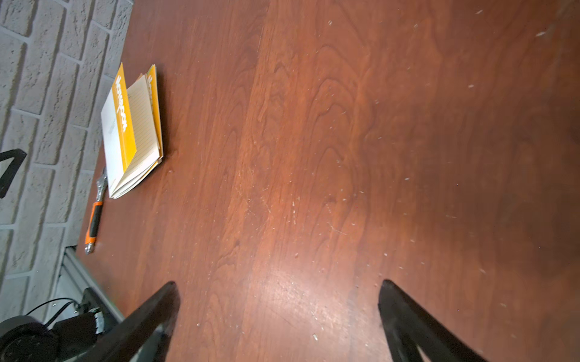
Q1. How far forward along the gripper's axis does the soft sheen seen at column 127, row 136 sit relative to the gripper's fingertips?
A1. 29.2 centimeters

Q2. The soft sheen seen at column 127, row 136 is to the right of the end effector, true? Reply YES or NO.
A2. NO

